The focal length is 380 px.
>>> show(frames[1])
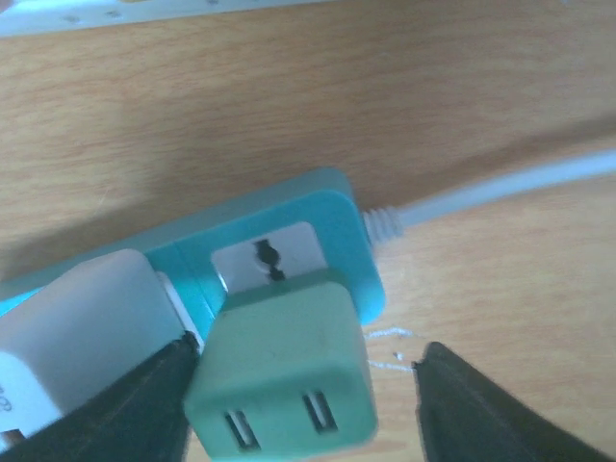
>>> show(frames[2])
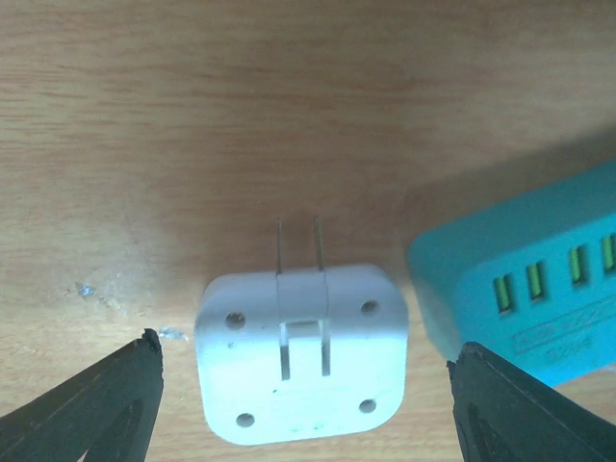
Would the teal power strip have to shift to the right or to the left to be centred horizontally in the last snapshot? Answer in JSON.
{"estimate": "left"}
